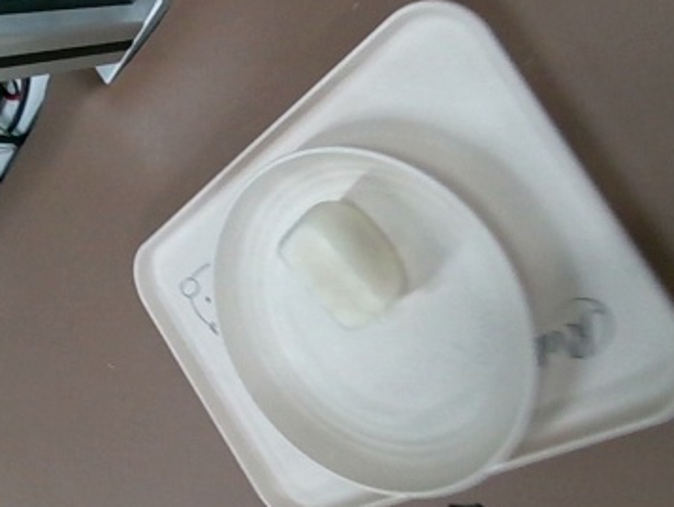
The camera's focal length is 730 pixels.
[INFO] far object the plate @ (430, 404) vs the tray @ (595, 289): plate
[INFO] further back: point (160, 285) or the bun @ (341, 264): point (160, 285)
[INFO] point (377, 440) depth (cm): 43.7
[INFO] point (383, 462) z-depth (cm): 43.7
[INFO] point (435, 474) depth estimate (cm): 41.6
